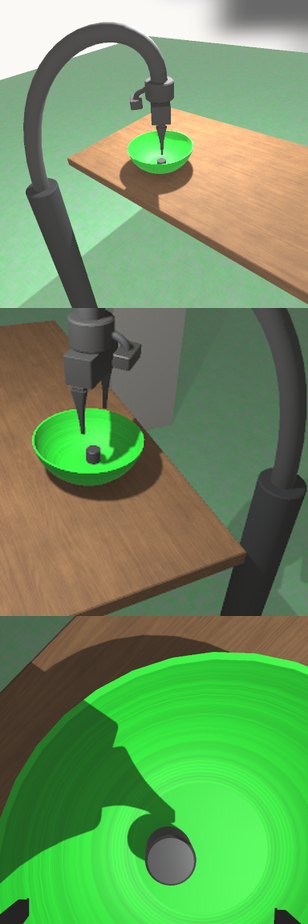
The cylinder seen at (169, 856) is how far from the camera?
18.4 cm

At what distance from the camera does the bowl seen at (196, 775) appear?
20.9 cm

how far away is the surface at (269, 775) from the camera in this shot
20.4 cm

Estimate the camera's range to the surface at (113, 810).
20.5 cm

